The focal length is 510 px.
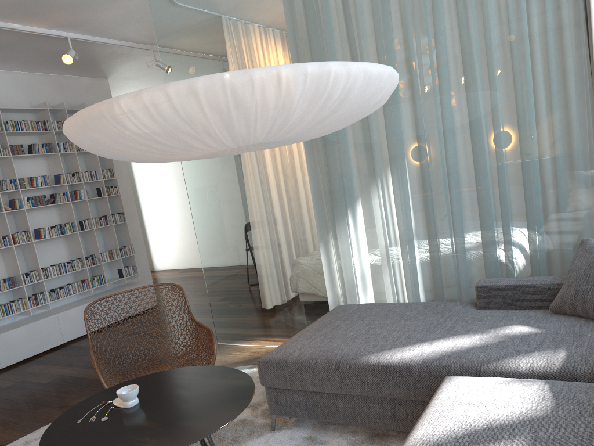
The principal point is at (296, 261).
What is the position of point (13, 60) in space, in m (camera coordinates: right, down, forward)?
(-2.70, -1.91, 4.89)

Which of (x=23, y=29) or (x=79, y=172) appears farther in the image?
(x=79, y=172)

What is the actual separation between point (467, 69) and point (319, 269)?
5.23ft

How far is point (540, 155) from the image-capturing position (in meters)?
2.78

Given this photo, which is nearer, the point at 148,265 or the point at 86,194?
the point at 86,194

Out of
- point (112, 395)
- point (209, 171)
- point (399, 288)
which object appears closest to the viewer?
point (112, 395)

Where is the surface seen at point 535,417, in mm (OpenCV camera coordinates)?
(738, 484, 1590)

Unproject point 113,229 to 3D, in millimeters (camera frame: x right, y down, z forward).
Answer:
(-2121, -369, 5926)

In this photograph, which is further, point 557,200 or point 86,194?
point 86,194

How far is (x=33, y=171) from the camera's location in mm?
5369

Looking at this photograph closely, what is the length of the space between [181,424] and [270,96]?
1.21m

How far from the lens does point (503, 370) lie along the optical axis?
2021 mm

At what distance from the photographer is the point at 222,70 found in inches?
146

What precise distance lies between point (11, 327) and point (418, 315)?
3981 mm

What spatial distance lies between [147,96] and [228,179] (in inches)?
88.7

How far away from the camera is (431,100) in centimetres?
301

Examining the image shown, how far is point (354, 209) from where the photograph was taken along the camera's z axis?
342 centimetres

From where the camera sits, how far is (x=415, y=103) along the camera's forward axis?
306 cm

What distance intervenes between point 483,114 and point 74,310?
433cm

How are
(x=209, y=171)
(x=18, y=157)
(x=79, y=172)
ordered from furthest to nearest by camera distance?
(x=79, y=172) > (x=18, y=157) > (x=209, y=171)

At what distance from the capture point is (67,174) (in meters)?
5.47

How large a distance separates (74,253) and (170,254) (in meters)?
3.42

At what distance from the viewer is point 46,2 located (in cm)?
369
